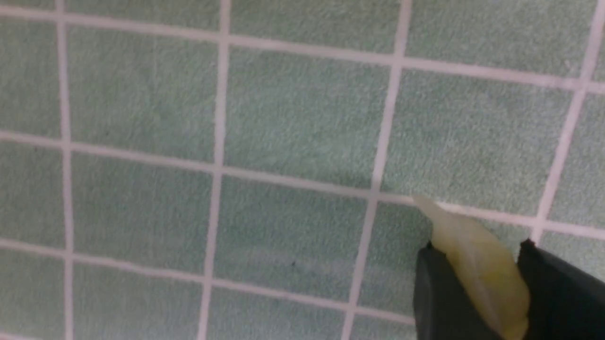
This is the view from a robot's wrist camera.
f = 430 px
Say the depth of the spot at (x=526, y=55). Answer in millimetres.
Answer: about 114 millimeters
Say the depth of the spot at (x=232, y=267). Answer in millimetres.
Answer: about 142 millimeters
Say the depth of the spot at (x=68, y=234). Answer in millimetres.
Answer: about 145 millimeters
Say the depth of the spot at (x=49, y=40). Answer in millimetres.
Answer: about 128 millimeters
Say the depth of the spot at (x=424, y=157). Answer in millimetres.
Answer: about 125 millimeters
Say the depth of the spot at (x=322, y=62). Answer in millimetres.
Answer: about 121 millimeters
